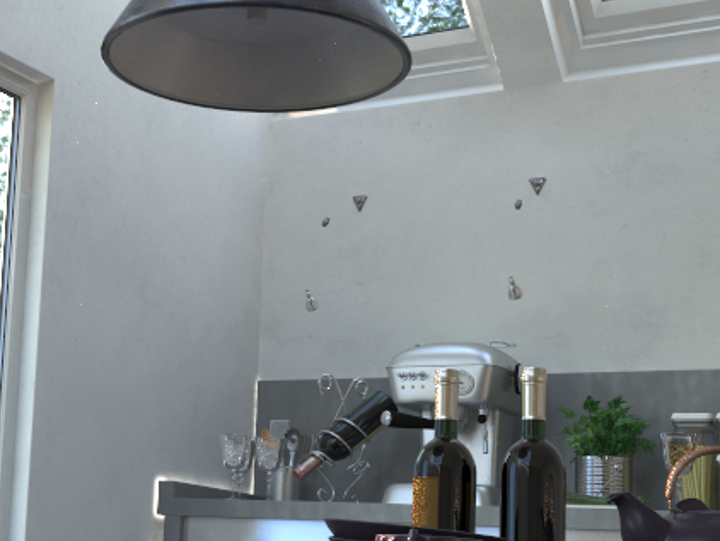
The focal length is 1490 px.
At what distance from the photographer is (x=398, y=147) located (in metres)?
4.84

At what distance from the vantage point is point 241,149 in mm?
4887

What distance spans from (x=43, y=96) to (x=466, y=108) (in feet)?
4.61

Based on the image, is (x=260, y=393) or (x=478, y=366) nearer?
(x=478, y=366)

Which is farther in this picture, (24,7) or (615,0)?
(615,0)

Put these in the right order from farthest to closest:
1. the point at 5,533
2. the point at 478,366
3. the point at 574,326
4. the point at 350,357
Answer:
the point at 350,357 → the point at 574,326 → the point at 478,366 → the point at 5,533

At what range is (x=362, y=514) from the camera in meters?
4.00

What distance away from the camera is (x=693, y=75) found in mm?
4476

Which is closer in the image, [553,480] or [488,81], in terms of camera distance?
[553,480]

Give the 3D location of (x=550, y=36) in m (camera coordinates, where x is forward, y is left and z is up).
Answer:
(4.57, -0.55, 0.68)

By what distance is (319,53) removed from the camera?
225 cm

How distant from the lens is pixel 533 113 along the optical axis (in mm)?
4664

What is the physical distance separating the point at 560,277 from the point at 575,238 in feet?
0.40

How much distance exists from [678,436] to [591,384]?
0.68 m

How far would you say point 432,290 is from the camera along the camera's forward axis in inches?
184

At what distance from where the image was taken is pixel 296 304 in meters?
4.88

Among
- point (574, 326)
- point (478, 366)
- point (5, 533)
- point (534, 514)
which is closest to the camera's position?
point (534, 514)

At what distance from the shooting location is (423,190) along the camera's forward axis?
4.77 meters

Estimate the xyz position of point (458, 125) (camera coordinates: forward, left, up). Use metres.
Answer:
(4.76, -0.30, 0.45)

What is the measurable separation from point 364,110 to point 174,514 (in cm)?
150

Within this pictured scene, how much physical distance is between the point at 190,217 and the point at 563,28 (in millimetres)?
1249

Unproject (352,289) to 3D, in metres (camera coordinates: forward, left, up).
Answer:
(4.80, 0.03, -0.06)

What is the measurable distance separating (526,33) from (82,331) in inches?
63.6
